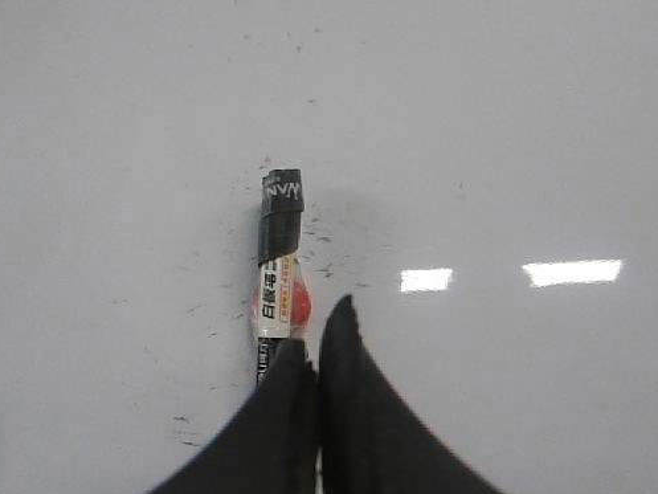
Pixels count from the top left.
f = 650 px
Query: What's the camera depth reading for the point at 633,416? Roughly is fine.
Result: About 0.32 metres.
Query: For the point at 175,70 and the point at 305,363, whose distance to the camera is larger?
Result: The point at 175,70.
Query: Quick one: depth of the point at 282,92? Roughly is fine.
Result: About 0.34 metres.
